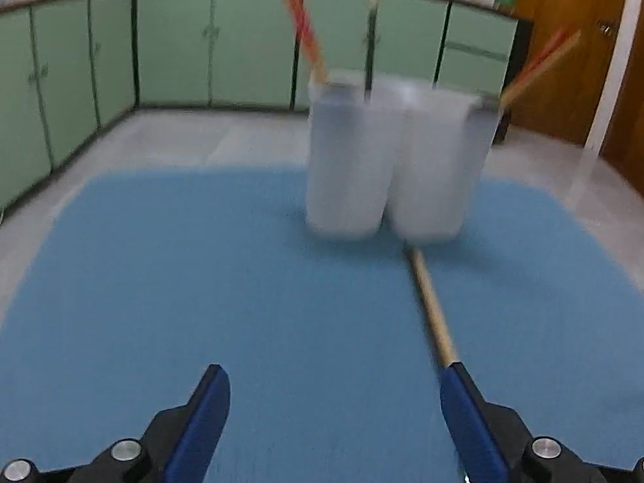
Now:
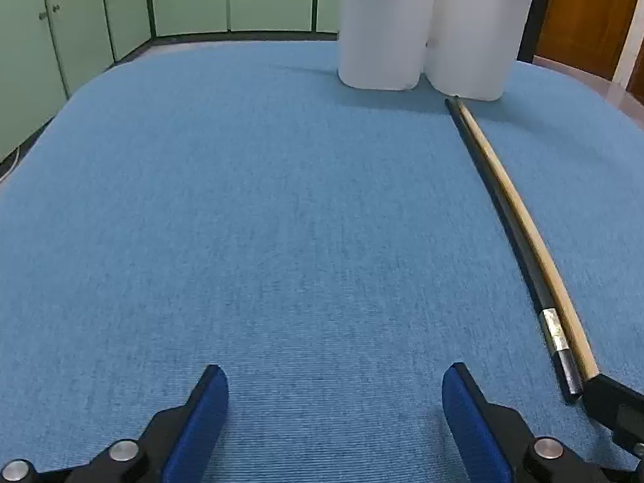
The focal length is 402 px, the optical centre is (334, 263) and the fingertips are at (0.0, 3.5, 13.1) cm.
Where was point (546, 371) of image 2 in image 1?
out of view
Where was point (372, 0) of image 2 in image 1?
[338, 156]
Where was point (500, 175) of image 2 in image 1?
[444, 338]
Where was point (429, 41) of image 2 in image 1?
[390, 187]
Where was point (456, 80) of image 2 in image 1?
[416, 220]
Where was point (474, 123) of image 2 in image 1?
[426, 278]
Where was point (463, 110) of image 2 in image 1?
[418, 262]
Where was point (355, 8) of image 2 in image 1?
[323, 161]
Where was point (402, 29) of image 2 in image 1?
[364, 182]
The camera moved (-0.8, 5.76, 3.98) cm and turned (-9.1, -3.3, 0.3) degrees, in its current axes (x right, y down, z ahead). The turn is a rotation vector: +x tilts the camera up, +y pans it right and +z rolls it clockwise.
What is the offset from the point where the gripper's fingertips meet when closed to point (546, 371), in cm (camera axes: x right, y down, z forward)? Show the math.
Same point in image 1: out of view, so can't triangulate
Depth by eye: about 13.5 cm
Right of the camera: about 8.2 cm
Down from the camera: about 4.1 cm
From the fingertips = (right, down, depth) - fingertips = (8.2, 4.1, 13.5) - (0.0, 3.5, 13.1) = (8.2, 0.6, 0.4) cm
Is that point where the fingertips would close? no
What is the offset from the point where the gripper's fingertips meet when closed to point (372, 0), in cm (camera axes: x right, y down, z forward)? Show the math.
Same point in image 1: (338, 156)
Lens distortion: too large to triangulate
Depth by eye: about 22.9 cm
Right of the camera: about 2.6 cm
Down from the camera: about -17.8 cm
From the fingertips = (right, down, depth) - fingertips = (2.6, -17.8, 22.9) - (0.0, 3.5, 13.1) = (2.6, -21.3, 9.8) cm
Is that point where the fingertips would close? no
